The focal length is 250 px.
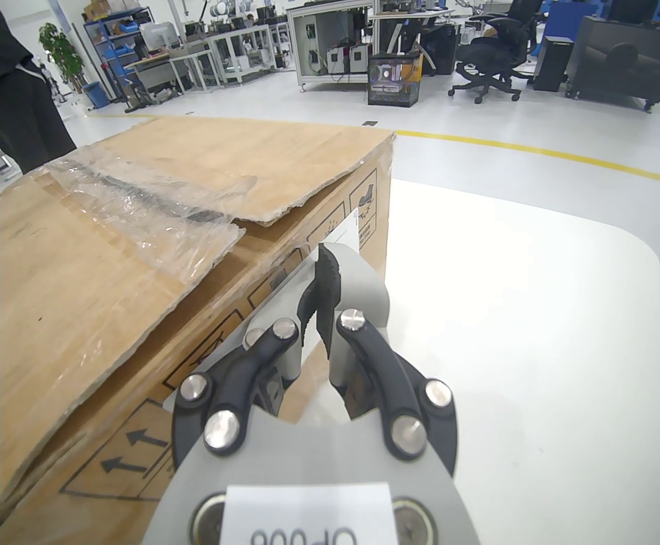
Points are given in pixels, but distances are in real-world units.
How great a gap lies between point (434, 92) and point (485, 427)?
3.305 metres

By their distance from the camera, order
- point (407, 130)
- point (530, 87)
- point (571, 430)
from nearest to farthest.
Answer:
point (571, 430) < point (407, 130) < point (530, 87)

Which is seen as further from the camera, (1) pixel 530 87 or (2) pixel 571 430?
(1) pixel 530 87

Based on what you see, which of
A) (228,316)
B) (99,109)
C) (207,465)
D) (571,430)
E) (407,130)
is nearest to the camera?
(207,465)

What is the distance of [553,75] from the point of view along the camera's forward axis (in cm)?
219.8

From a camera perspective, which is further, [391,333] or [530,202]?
[530,202]

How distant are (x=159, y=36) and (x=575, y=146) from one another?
586.0cm

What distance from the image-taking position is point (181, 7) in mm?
3906

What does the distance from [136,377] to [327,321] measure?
0.069 meters

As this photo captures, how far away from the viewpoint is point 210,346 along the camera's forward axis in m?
0.095

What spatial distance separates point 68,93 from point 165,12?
7.696ft

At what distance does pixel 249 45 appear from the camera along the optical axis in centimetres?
404.2

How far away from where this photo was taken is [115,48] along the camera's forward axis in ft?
12.239

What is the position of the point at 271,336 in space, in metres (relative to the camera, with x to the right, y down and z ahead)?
(-0.017, 0.023, 0.083)

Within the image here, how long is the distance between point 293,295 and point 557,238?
0.352m

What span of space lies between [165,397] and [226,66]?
553.2 cm

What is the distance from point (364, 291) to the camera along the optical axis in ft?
0.317

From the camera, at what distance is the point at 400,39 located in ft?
7.483

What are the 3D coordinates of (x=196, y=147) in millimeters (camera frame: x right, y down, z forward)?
(-93, -89, 180)

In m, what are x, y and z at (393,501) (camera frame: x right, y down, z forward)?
(0.014, 0.046, 0.046)

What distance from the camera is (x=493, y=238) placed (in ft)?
0.982

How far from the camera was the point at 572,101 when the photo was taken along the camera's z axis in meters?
2.071
